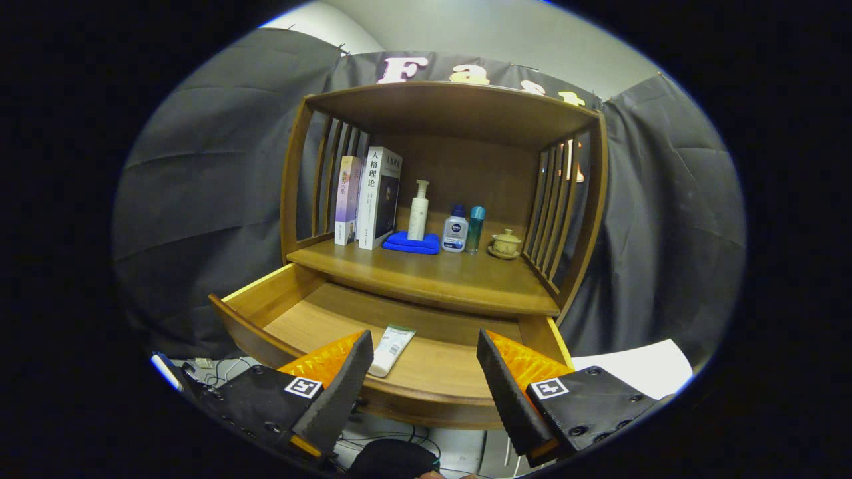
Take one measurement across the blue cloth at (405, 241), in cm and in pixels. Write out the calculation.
Real size ~ 12.7 cm
Opposite edges: (386, 239), (439, 245)
Apparent size = sqrt((439 - 386)**2 + (245 - 239)**2) = 53 px
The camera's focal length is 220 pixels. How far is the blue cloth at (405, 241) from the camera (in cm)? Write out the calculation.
Depth = focal length * real size / apparent size = 220 * 12.7 / 53 = 52.7 cm
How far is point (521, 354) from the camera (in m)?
0.10
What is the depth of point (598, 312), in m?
0.77
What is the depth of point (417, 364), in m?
0.29
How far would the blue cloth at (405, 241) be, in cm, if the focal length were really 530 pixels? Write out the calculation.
Depth = focal length * real size / apparent size = 530 * 12.7 / 53 = 127.0 cm
